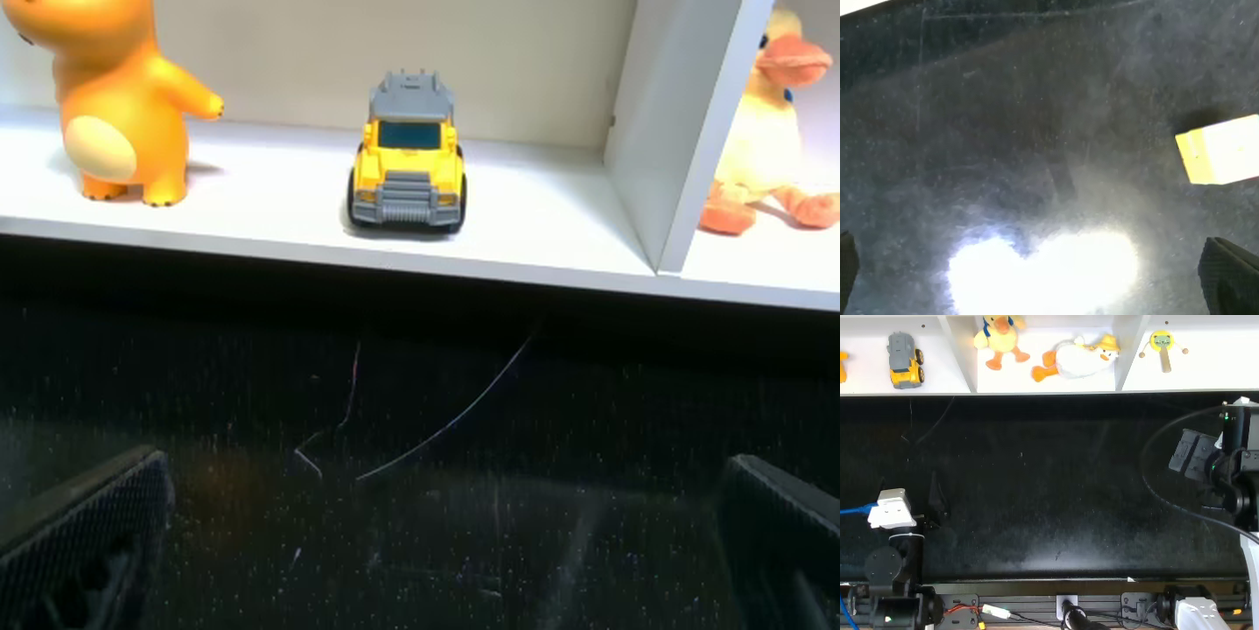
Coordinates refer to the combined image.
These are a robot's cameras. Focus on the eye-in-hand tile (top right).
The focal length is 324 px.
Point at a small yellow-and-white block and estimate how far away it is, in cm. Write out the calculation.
Position in the image: (1227, 149)
Opposite edges: (1218, 124), (1233, 182)
Size in the image = √((1233 − 1218)² + (182 − 124)²) = 60 px
True size ≈ 5.1 cm
Depth = focal length × true size ÷ size in the image = 324 × 5.1 ÷ 60 = 27.5 cm
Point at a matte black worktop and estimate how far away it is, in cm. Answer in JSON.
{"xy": [944, 137], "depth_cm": 32.9}
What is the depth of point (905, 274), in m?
0.32
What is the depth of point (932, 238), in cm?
31.8
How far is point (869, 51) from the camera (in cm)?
33.7
